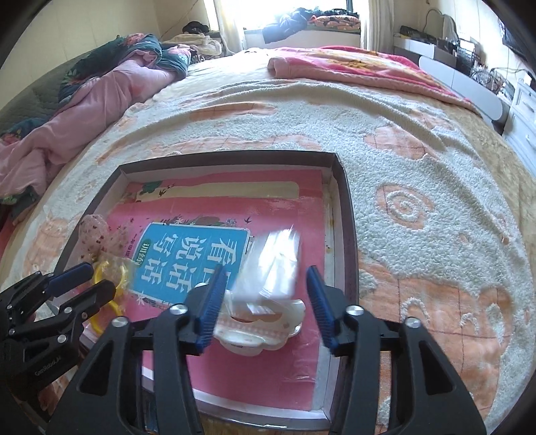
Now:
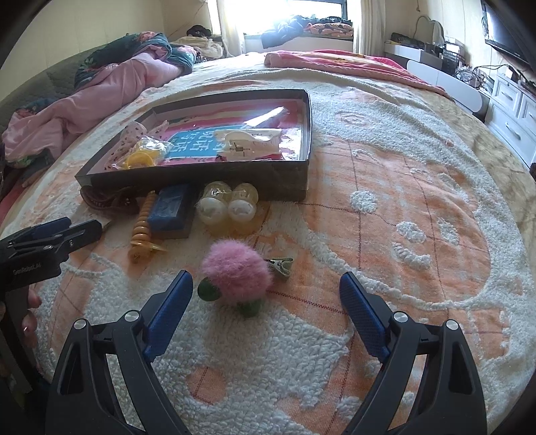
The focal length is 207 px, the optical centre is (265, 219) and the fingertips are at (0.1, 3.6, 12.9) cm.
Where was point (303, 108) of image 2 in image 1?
[331, 185]
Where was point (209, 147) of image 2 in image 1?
[192, 286]
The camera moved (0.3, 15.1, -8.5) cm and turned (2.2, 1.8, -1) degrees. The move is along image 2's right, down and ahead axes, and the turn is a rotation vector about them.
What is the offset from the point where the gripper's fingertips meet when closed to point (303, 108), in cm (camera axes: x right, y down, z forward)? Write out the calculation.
Match in image 1: (331, 185)
Lens distortion: too large to triangulate
Depth by eye ≈ 28.5 cm
Right of the camera ≈ 5.8 cm
Down from the camera ≈ -17.4 cm
From the fingertips = (right, down, depth) - fingertips = (5.8, -17.4, 28.5) - (0.1, 3.6, 12.9) = (5.7, -21.0, 15.6) cm
If I closed now, would that point be between the fingertips? no
